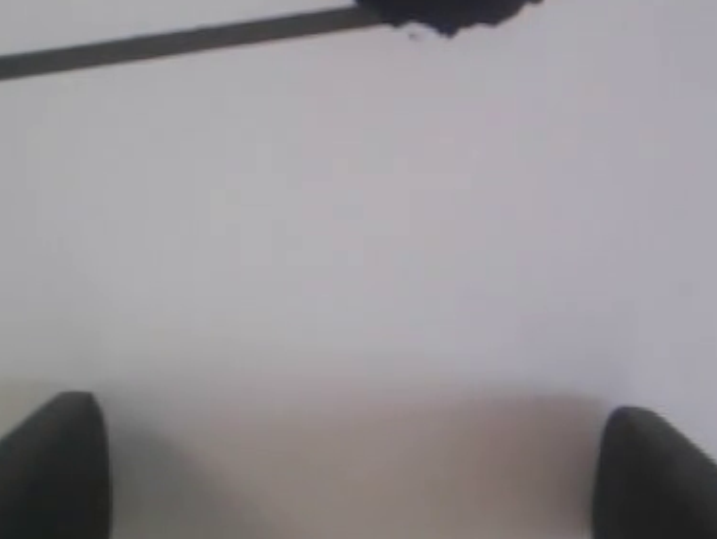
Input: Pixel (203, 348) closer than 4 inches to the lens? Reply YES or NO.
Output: NO
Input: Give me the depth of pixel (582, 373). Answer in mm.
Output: 125 millimeters.
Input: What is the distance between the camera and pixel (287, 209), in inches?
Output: 4.8 inches.
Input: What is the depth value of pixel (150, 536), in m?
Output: 0.127 meters or so.
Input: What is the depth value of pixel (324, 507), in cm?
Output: Maybe 12.7 centimeters.
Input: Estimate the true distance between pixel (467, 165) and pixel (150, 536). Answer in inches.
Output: approx 2.6 inches
